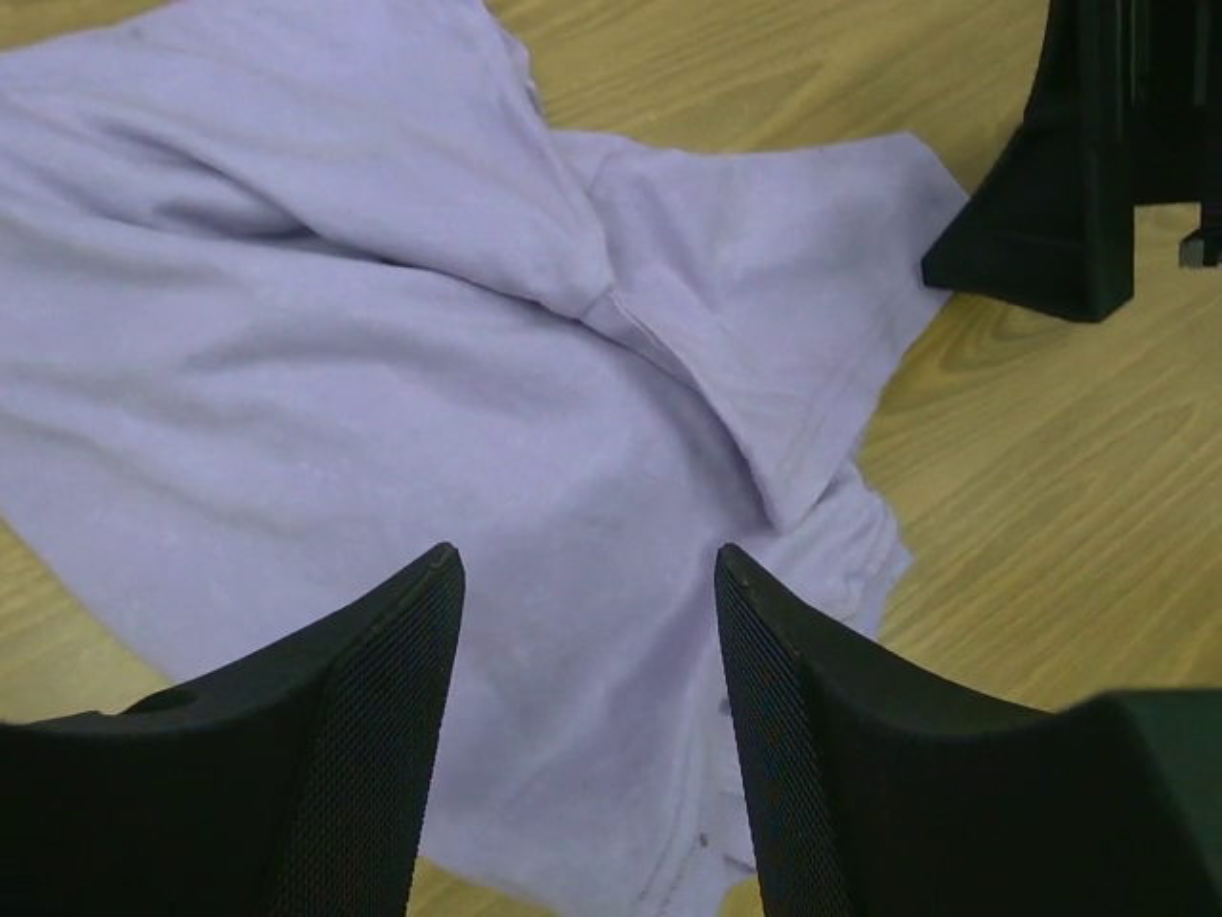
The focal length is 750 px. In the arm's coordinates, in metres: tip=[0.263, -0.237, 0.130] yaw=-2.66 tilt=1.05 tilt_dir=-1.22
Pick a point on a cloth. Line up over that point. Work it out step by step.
Cloth: at (340, 316)
Spot straight below the gripper: (537, 572)
Gap right in the image ~ -0.059 m
Gap up in the image ~ 0.073 m
Image right, in the arm's axes = (cos(yaw), sin(yaw)) = (cos(-2.66), sin(-2.66)) = (-0.886, -0.463)
Image up, in the arm's axes = (-sin(yaw), cos(yaw)) = (0.463, -0.886)
Move = gap right * image right + gap up * image up = -0.059 * (-0.886, -0.463) + 0.073 * (0.463, -0.886) = (0.086, -0.037) m
Goal = tip + move = (0.263, -0.237) + (0.086, -0.037) = (0.349, -0.274) m
Length of the move = sqrt(0.086**2 + (-0.037)**2) = 0.094 m
Lined up before moving (within 0.02 m)? 0.094 >= 0.02, so no
